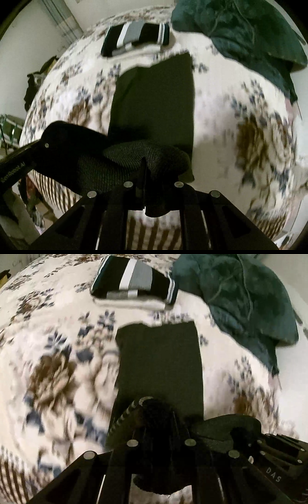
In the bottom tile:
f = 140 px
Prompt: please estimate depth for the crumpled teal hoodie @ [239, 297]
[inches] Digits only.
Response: 23.4

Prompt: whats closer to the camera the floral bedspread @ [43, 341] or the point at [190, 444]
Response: point at [190, 444]

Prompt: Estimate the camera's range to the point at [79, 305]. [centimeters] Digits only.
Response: 38.7

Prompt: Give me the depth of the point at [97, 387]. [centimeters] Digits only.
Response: 31.3

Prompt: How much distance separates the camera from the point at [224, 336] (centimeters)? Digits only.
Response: 56.3

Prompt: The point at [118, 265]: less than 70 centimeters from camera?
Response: Yes

